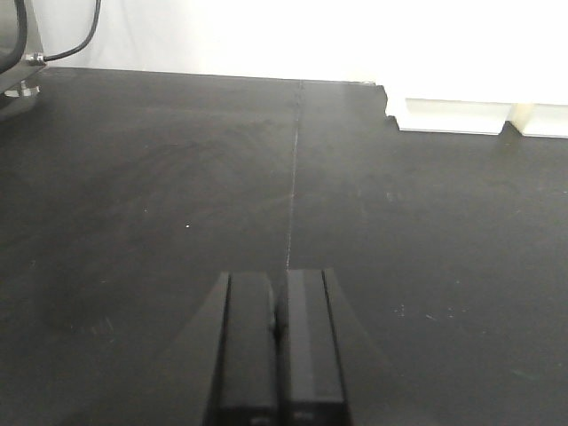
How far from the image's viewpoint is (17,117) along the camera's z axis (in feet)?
1.95

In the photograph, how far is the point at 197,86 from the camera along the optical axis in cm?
72.0

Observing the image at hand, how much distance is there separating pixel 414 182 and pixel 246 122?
0.24 metres

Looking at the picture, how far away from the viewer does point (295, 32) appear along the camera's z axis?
740 millimetres

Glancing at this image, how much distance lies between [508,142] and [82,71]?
2.240 ft

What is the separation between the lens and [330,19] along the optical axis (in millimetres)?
724

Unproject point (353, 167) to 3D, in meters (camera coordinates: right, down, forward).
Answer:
(0.088, -0.029, 0.495)

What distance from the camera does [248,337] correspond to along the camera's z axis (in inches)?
3.41

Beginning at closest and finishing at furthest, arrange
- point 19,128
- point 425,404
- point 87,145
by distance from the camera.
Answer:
point 425,404, point 87,145, point 19,128

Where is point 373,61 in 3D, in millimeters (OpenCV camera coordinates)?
(167, -225, 754)

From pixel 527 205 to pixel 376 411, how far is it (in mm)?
444

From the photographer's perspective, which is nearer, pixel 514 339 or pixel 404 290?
pixel 514 339

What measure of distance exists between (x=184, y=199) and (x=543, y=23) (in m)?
0.61

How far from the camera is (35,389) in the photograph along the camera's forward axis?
0.850 ft

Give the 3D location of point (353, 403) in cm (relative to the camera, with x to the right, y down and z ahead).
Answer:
(1.2, 3.2, 6.7)

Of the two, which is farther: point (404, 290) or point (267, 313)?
point (404, 290)

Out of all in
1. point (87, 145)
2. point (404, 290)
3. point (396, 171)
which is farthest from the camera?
point (87, 145)

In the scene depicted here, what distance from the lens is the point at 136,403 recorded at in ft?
0.22

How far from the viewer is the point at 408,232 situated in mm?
395

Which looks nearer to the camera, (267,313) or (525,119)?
(267,313)

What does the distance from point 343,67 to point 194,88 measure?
25.9 centimetres

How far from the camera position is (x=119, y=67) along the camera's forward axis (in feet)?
2.60

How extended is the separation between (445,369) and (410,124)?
0.37 metres
